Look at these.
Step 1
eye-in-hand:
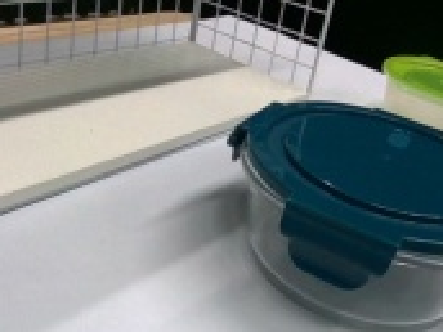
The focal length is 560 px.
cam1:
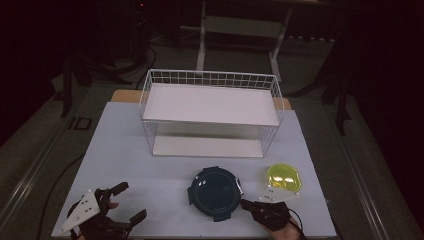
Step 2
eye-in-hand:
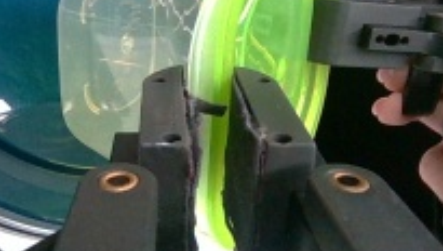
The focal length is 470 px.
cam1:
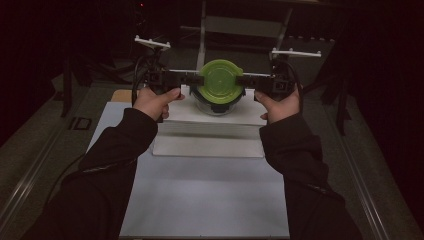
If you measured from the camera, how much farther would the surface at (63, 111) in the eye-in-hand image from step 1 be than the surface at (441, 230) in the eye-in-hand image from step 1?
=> 15.0 cm
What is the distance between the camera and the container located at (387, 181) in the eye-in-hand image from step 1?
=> 27.7 cm
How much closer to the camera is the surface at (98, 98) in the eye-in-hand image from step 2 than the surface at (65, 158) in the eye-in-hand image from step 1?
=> 18.7 cm
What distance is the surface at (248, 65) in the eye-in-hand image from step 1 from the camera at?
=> 56.0 cm
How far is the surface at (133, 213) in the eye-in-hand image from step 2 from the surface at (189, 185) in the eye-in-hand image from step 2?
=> 1.7 cm
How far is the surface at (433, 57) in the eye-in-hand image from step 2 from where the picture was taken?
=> 17.7 cm
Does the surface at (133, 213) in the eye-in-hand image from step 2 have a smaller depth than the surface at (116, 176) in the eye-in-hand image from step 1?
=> Yes
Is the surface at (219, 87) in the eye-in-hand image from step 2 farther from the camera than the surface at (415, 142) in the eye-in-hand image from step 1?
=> No
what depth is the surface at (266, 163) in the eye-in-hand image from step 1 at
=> 27.7 cm
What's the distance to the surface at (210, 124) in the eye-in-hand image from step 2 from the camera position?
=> 11.0 cm
